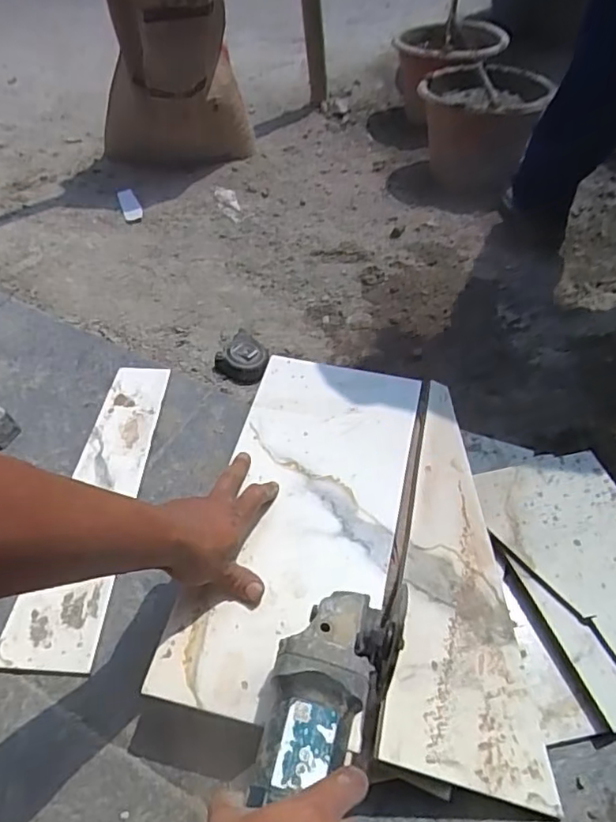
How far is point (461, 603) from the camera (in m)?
0.58
